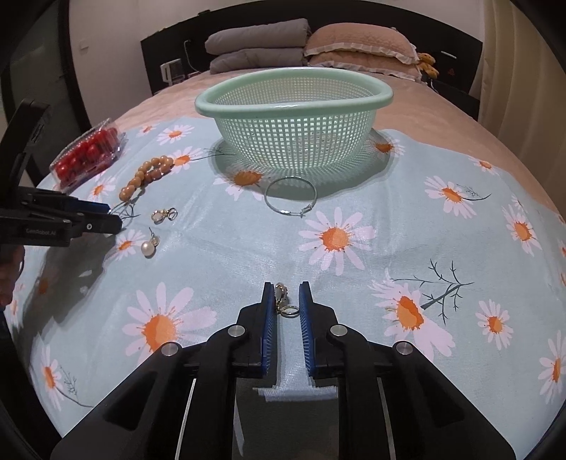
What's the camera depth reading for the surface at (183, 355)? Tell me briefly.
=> Around 0.061 m.
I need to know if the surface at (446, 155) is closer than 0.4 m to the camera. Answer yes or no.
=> yes
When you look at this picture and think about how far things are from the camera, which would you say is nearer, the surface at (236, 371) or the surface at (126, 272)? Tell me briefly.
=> Looks like the surface at (236, 371).
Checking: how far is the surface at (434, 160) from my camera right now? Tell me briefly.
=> I'd estimate 0.203 m.
